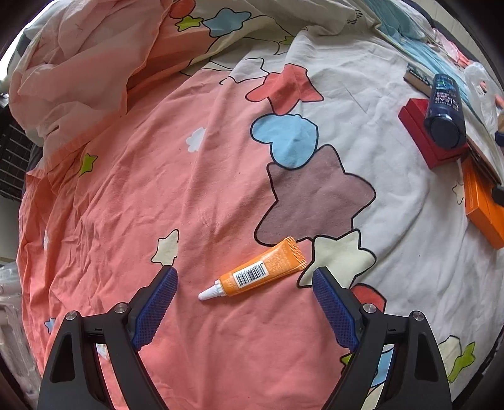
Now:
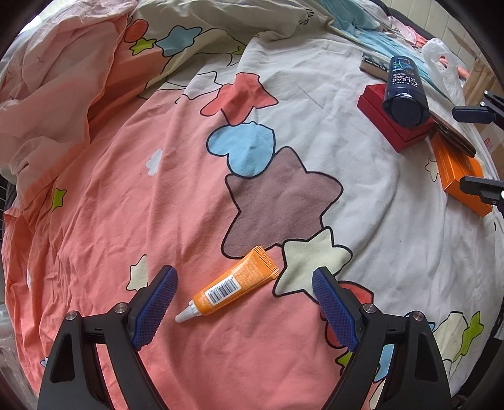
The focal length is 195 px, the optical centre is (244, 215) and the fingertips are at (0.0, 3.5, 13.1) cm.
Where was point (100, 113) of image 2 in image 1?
[139, 84]
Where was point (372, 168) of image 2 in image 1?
[404, 180]
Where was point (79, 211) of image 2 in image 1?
[110, 178]
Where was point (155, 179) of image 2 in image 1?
[195, 157]
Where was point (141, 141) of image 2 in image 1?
[182, 117]
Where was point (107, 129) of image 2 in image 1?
[146, 101]
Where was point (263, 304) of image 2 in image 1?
[285, 293]
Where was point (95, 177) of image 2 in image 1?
[131, 147]
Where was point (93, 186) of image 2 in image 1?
[127, 156]
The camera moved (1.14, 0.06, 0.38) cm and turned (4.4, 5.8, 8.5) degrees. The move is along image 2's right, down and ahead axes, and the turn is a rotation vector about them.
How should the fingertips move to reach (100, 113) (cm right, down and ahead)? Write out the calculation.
Same point in image 1: (139, 84)
Lens distortion: too large to triangulate
Estimated depth ≈ 18.1 cm
Right of the camera ≈ -19.5 cm
Down from the camera ≈ -13.9 cm
Offset = (right, down, depth) − fingertips = (-19.5, -13.9, 18.1) − (0.0, 3.5, 13.1) = (-19.5, -17.4, 5.0) cm
Between the fingers? no
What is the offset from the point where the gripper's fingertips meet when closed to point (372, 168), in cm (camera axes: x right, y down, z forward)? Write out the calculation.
Same point in image 1: (404, 180)
Lens distortion: too large to triangulate
Estimated depth ≈ 13.6 cm
Right of the camera ≈ 10.8 cm
Down from the camera ≈ -4.0 cm
Offset = (right, down, depth) − fingertips = (10.8, -4.0, 13.6) − (0.0, 3.5, 13.1) = (10.8, -7.5, 0.5) cm
Between the fingers? no
